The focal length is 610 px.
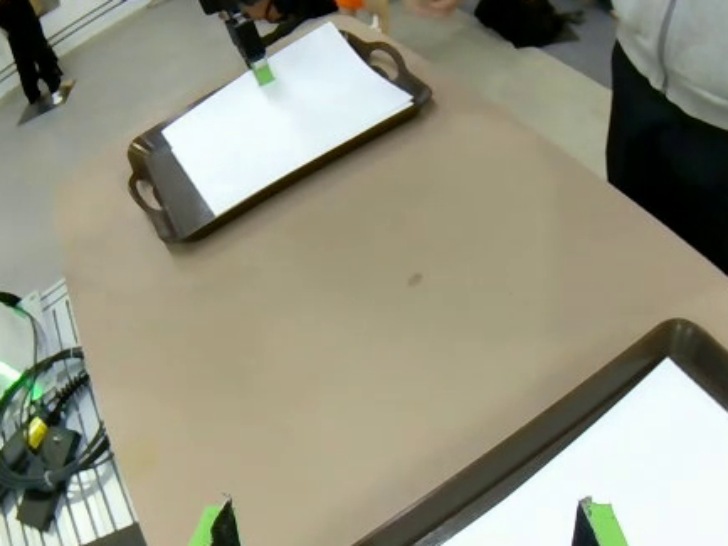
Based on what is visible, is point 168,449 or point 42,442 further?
point 42,442

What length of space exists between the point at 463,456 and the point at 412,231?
26.1cm

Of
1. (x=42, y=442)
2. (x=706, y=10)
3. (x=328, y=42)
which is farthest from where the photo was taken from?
(x=328, y=42)

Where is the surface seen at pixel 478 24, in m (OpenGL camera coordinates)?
(0.492, 1.123, -2.535)

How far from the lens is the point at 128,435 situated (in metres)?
0.578

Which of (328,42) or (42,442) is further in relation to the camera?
(328,42)

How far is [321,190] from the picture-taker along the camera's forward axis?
0.728m

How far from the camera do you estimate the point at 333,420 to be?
532mm

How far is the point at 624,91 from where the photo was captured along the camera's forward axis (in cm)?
73.8

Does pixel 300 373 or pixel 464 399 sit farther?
pixel 300 373

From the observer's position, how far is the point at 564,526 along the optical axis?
41.7cm

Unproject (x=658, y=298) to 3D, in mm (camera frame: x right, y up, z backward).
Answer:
(276, -19, -525)

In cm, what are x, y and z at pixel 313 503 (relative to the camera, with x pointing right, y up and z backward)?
(-4.5, -19.3, -48.7)

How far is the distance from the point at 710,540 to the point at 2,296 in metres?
1.072

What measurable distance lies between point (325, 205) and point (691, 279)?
41.2cm

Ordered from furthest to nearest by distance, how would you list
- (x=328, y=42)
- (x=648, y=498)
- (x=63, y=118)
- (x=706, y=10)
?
1. (x=63, y=118)
2. (x=328, y=42)
3. (x=706, y=10)
4. (x=648, y=498)

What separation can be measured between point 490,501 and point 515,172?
378 millimetres

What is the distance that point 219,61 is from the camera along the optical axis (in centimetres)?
285.5

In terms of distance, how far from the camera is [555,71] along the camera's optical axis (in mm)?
2188

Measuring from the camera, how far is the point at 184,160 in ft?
2.750

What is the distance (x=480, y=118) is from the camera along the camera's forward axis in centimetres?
74.4

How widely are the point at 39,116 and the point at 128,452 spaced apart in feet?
10.861

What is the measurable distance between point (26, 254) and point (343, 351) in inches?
89.69
